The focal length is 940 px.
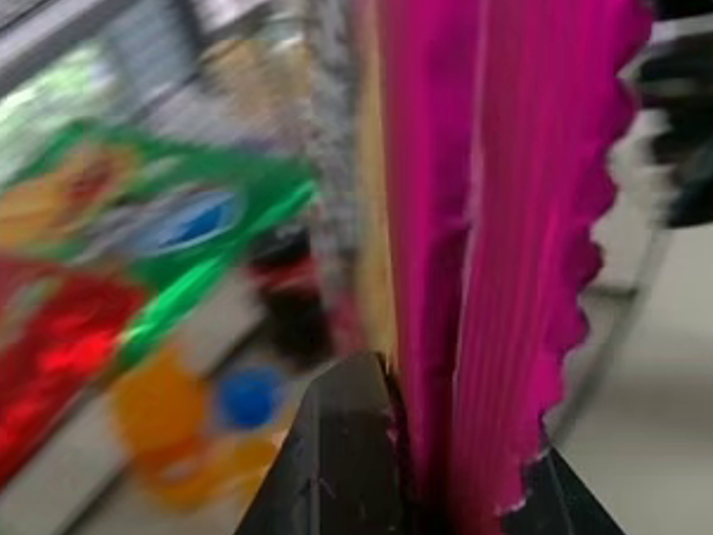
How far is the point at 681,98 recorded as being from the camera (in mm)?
397

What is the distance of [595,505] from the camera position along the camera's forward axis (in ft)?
0.23

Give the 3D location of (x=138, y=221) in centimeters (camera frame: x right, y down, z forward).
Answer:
(-10.1, -2.1, 43.3)

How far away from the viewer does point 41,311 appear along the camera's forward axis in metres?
0.35

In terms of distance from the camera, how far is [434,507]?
71mm

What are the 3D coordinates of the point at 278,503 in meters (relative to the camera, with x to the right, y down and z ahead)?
(-0.006, 0.018, 0.070)

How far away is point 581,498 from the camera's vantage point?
0.07m

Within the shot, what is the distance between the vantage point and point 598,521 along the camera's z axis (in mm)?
69

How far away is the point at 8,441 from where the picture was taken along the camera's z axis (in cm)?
32.0

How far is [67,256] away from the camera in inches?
16.81

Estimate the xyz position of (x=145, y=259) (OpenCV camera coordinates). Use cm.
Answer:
(-9.0, -0.3, 39.6)

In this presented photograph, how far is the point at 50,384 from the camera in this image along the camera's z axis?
0.33 m
